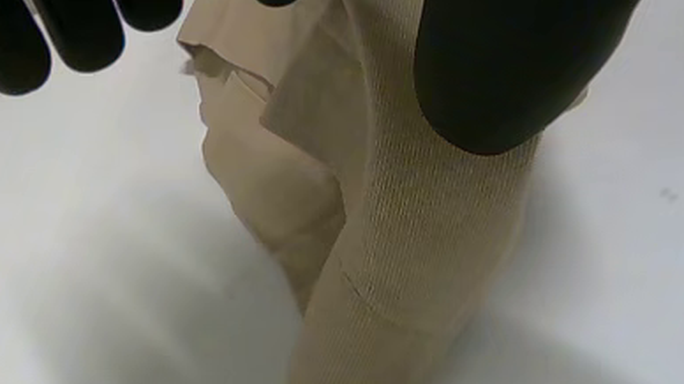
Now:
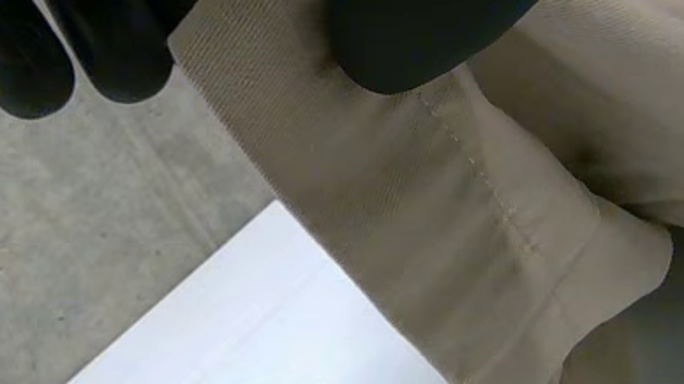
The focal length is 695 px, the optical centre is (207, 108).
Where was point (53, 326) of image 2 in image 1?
out of view
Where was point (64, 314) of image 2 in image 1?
out of view
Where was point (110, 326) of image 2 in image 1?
out of view
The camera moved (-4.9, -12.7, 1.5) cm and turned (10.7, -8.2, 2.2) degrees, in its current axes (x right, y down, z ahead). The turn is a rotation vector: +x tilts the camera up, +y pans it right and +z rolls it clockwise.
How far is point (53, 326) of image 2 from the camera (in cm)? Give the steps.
Same point in image 1: out of view, so can't triangulate
Depth by eye ≈ 64.2 cm
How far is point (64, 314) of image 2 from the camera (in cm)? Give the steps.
Same point in image 1: out of view, so can't triangulate
Depth by eye ≈ 64.6 cm
